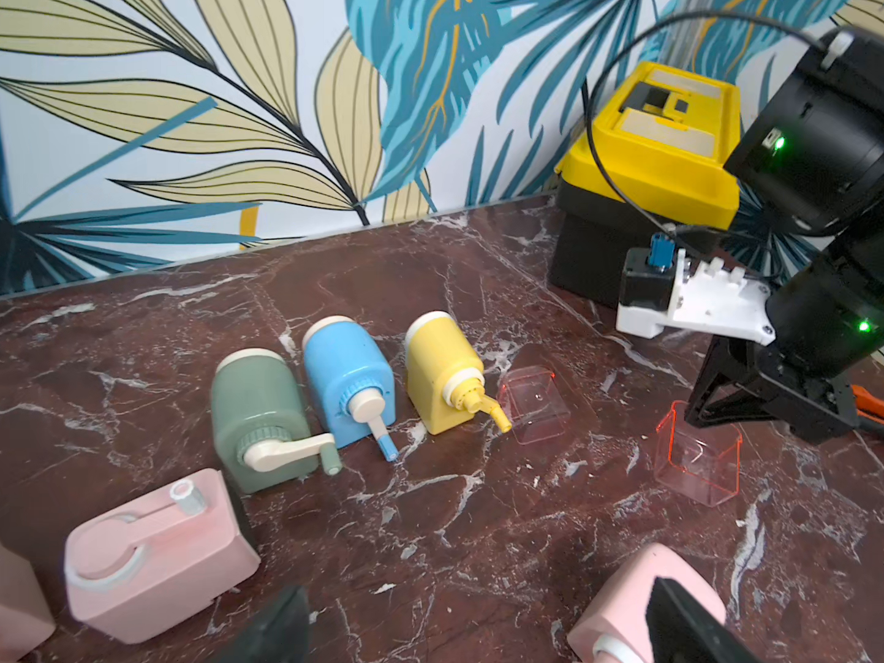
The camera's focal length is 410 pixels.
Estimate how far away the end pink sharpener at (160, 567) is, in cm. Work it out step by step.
True span ≈ 7.5 cm
Edges: (129, 502), (185, 619)
Span in pixels = √((185 - 129)² + (619 - 502)²) = 130 px
Depth = focal length × true span / span in pixels = 410 × 7.5 / 130 = 23.7 cm
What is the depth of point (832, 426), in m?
0.234
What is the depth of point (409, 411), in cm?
38.6
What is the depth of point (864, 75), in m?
0.184
